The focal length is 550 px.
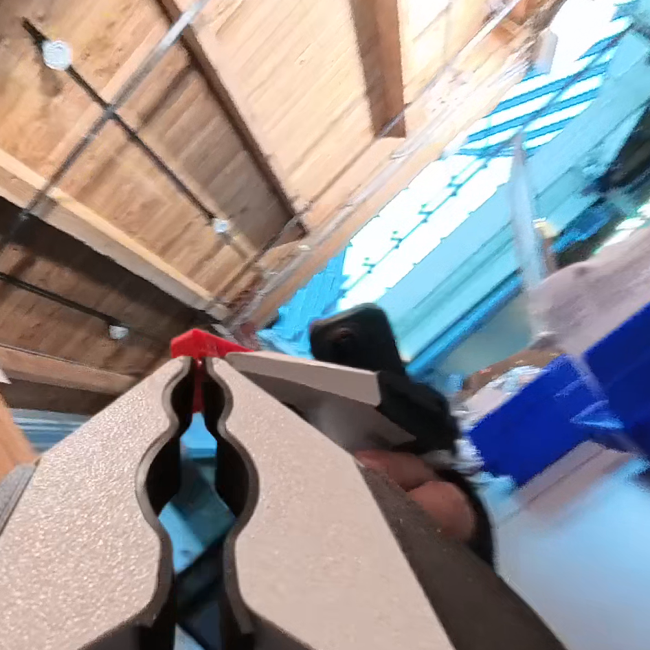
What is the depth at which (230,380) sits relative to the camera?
0.116m

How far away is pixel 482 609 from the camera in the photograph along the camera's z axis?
0.237 ft

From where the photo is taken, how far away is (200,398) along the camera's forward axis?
0.130 m

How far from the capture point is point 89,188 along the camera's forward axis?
3574 millimetres

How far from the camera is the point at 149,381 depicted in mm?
111

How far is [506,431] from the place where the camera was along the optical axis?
83.4 cm

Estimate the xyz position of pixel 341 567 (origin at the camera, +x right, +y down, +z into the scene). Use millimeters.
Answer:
(1, 34, 74)

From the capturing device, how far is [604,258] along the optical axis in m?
0.545

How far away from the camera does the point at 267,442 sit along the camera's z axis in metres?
0.098

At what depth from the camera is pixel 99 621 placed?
5.9 cm
